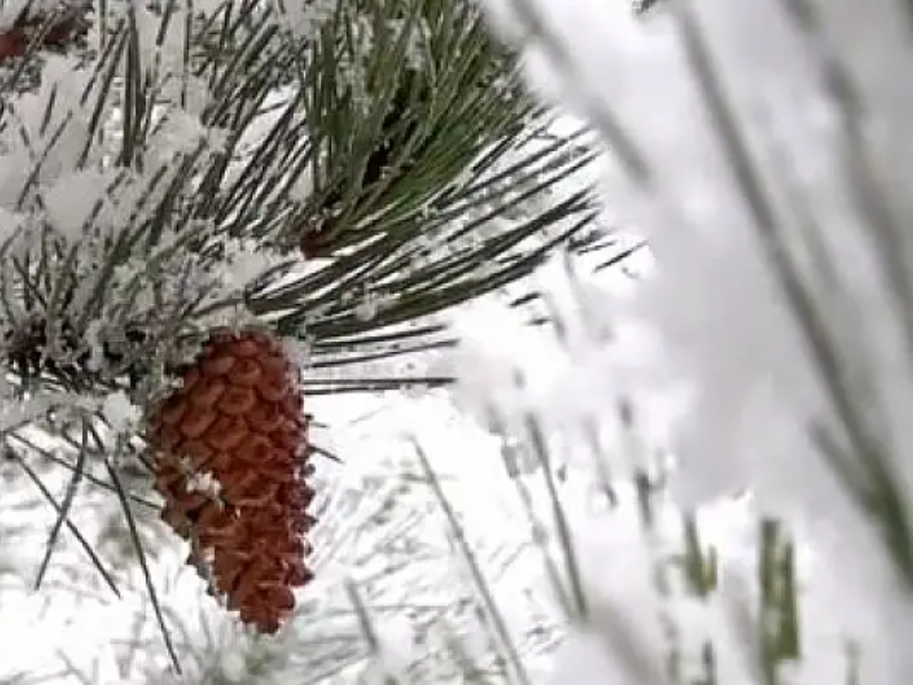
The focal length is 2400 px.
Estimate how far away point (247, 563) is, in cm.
69.7
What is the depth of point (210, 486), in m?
0.680
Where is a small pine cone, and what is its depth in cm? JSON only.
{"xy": [239, 472], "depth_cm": 68.7}
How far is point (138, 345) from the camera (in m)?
0.690
